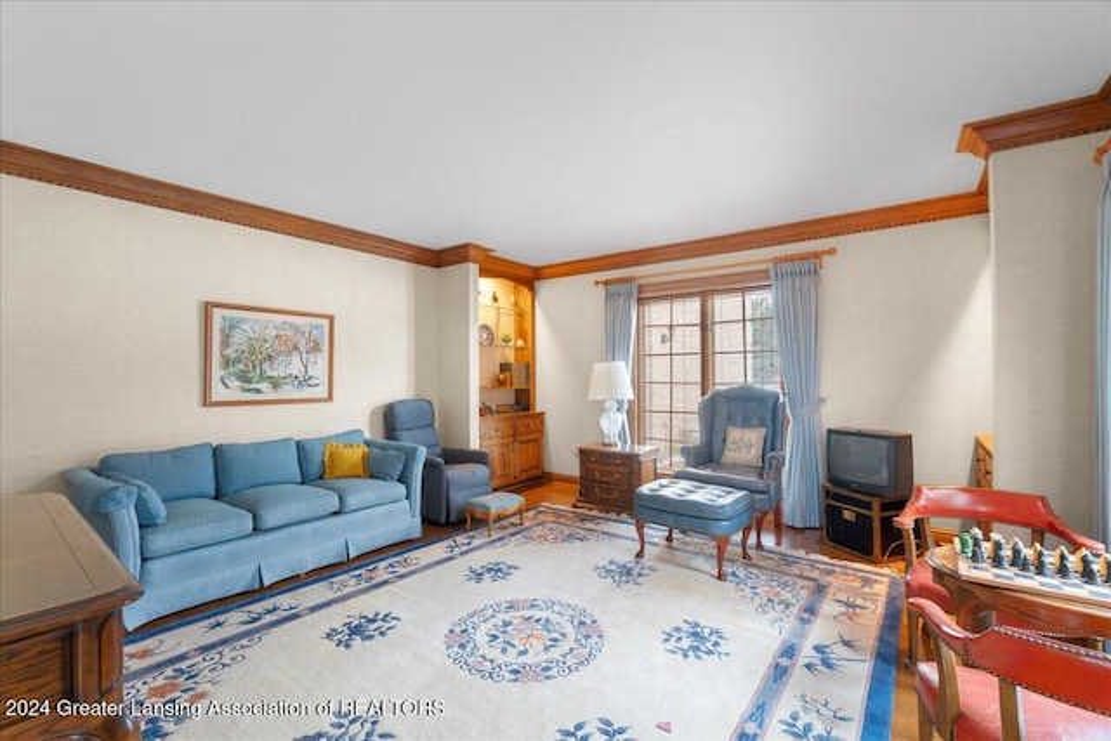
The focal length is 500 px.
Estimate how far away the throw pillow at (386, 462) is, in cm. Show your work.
Opposite edges: (367, 463), (404, 463)
Actual size ≈ 31.5 cm
Apparent size = 404 - 367 = 37 px
Distance = focal length × actual size / apparent size = 500 × 31.5 / 37 = 425.7 cm
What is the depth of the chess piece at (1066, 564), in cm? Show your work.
Opposite edges: (1065, 547), (1064, 579)
Actual size ≈ 12.1 cm
Apparent size = √((1065 - 1064)² + (579 - 547)²) = 32 px
Distance = focal length × actual size / apparent size = 500 × 12.1 / 32 = 189.1 cm
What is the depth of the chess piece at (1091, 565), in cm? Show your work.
Opposite edges: (1087, 550), (1089, 584)
Actual size ≈ 12.2 cm
Apparent size = √((1089 - 1087)² + (584 - 550)²) = 34 px
Distance = focal length × actual size / apparent size = 500 × 12.2 / 34 = 179.4 cm
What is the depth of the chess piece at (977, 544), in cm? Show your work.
Opposite edges: (977, 528), (978, 564)
Actual size ≈ 14.3 cm
Apparent size = √((978 - 977)² + (564 - 528)²) = 36 px
Distance = focal length × actual size / apparent size = 500 × 14.3 / 36 = 198.6 cm
